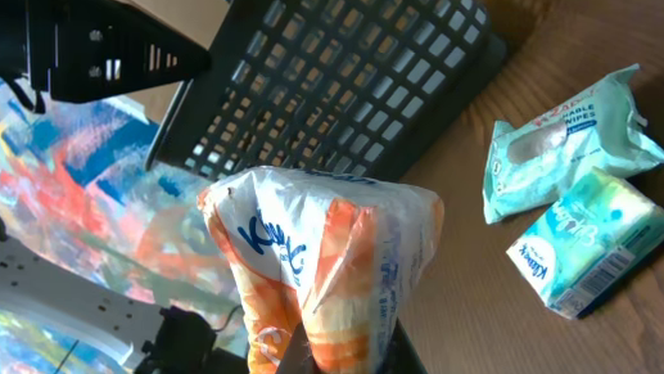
Input: Between the surface at (x=650, y=334) and the packet at (x=312, y=279), which is further from where the shot was taken?
Output: surface at (x=650, y=334)
Input: Let me know the depth of the surface at (x=653, y=88). Use metres. A rough figure will do.
Output: 0.27
Input: Does the surface at (x=43, y=273) or the surface at (x=362, y=336) sit farther from the camera?
Output: surface at (x=43, y=273)
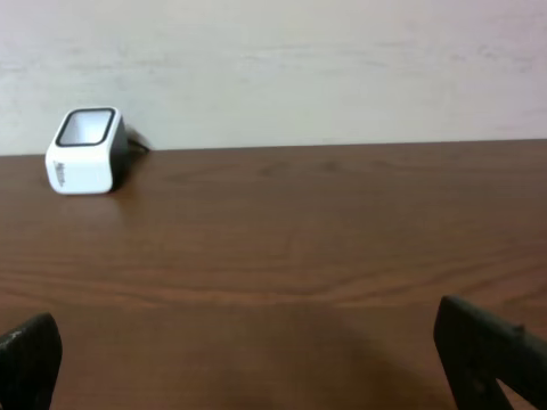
Input: Between the pale wall at (x=332, y=57) and the scanner at (x=83, y=150), which is further from where the shot was taken?
Output: pale wall
Input: Let me know the depth of the surface at (x=218, y=223). Use metres. A rough figure will do.
Output: 0.42
Input: Does the surface at (x=38, y=18) or the surface at (x=309, y=262) sit farther from the camera?
Output: surface at (x=38, y=18)
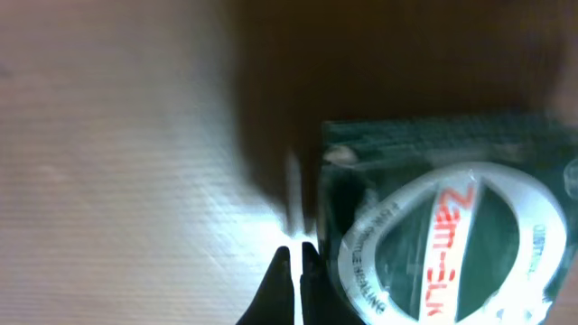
Input: Between the dark green packet at (x=442, y=227) and the surface at (x=143, y=155), which is further from where the shot was taken?
Output: surface at (x=143, y=155)
Input: Let me know the depth of the surface at (x=169, y=176). Use metres. A rough figure will do.
Output: 0.10
Input: Does the surface at (x=50, y=198) or the surface at (x=351, y=60) sit farther from the camera?
Output: surface at (x=50, y=198)
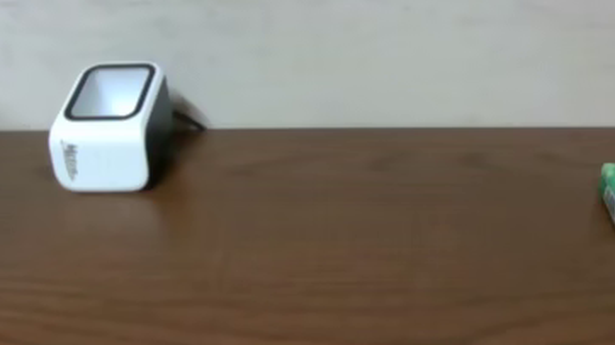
Input: Between the surface at (x=479, y=323) and the surface at (x=609, y=90), which is further from where the shot was taken?
Output: surface at (x=609, y=90)
Input: Let me know the depth of the pale wall at (x=481, y=7). Use metres. A rough figure will do.
Output: 0.55
Input: Does the surface at (x=352, y=260) or the surface at (x=369, y=130) sit farther from the camera?
Output: surface at (x=369, y=130)
